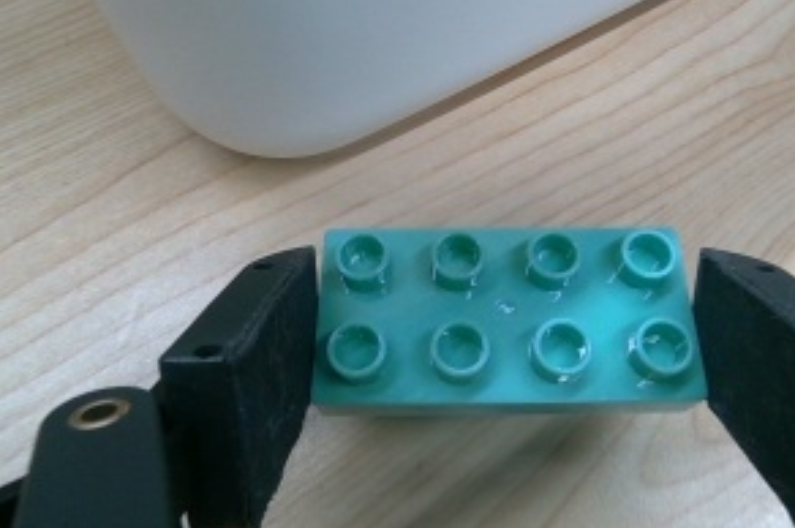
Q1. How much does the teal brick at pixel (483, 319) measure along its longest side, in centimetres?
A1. 5.9

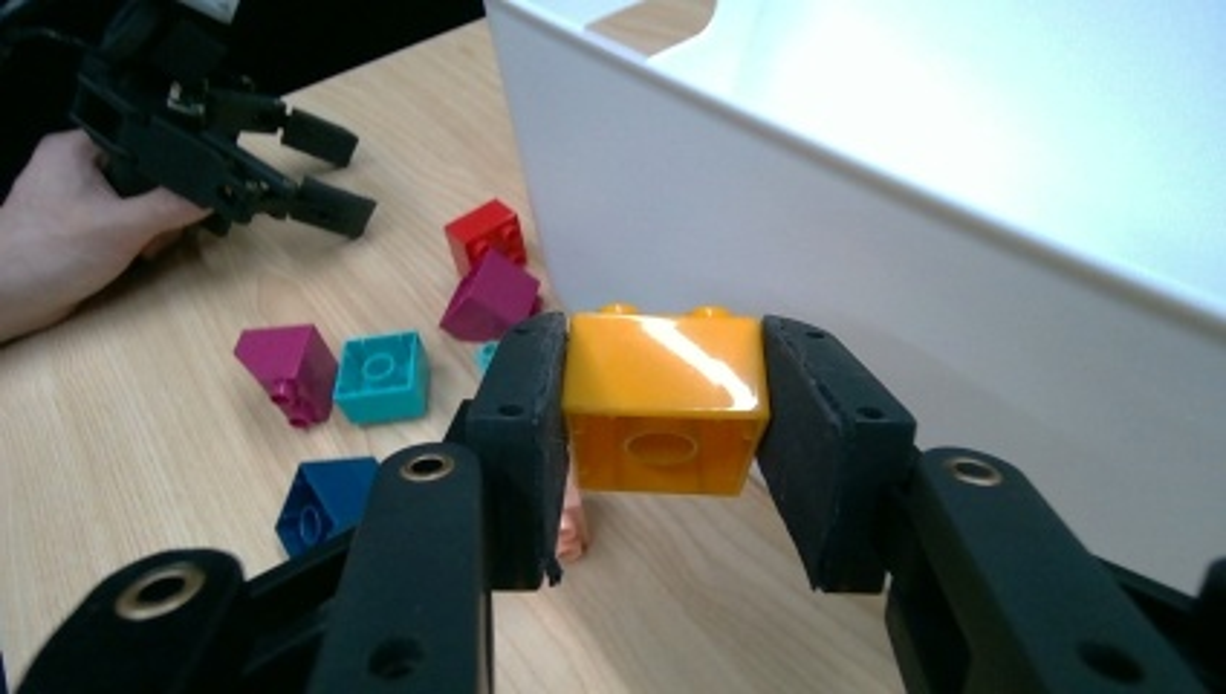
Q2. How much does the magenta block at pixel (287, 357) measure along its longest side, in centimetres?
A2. 4.1

